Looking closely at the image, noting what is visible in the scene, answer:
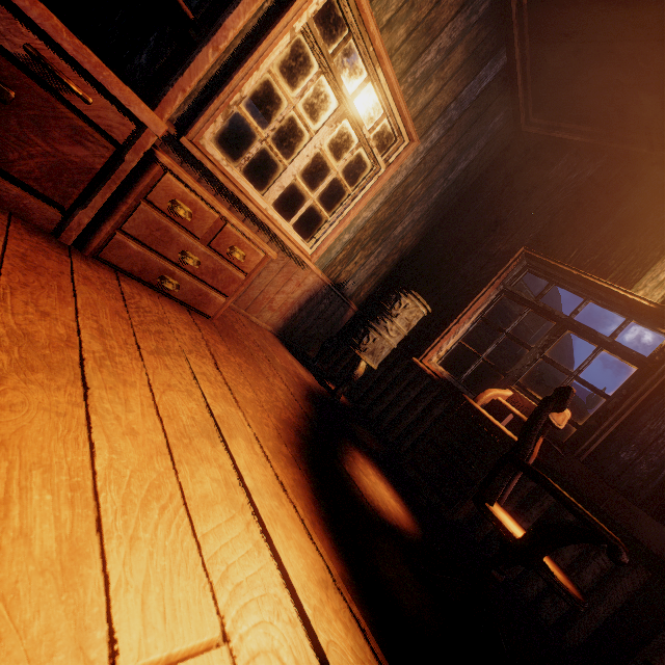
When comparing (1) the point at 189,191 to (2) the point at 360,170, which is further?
(2) the point at 360,170

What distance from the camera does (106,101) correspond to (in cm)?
153

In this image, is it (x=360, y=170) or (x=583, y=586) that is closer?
(x=583, y=586)

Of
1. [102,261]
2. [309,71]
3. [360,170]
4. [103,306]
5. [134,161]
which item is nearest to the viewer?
[103,306]

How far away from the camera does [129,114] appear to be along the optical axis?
5.24 feet

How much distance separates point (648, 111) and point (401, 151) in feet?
7.41

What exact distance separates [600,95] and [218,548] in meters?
4.75

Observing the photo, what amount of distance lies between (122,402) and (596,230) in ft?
13.4

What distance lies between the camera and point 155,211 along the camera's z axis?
72.9 inches

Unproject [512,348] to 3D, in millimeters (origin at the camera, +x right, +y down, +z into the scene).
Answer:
(17172, 1534, 31672)

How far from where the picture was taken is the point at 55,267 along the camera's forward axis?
1.46 metres

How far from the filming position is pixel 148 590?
691 millimetres

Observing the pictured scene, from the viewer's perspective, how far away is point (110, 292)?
1647 mm

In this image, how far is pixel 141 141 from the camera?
65.4 inches

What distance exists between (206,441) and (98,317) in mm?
703

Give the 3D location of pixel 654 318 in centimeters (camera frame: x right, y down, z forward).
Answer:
(260, -11, 269)

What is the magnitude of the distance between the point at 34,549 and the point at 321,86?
5884 millimetres

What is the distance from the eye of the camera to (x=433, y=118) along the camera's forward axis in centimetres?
333

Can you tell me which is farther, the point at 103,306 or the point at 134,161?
the point at 134,161

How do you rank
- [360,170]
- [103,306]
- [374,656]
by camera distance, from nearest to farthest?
[374,656] → [103,306] → [360,170]

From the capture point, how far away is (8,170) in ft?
4.85

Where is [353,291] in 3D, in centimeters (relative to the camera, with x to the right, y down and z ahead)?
(26, -51, 410)

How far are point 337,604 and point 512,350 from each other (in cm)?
3520
